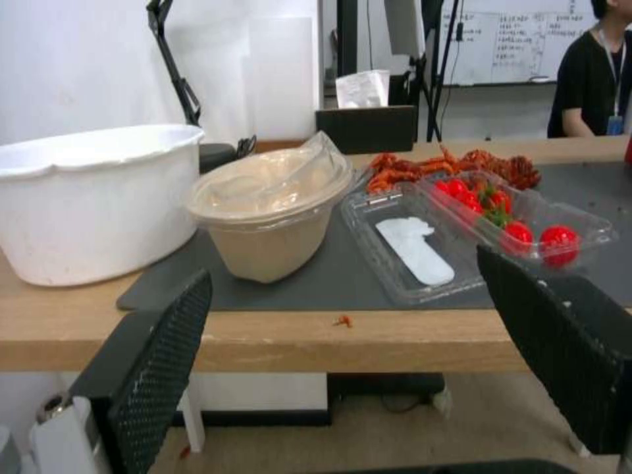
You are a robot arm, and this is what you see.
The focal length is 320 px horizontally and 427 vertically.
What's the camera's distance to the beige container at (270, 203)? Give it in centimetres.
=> 25.6 cm.
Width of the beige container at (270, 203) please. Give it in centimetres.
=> 15.3 cm.
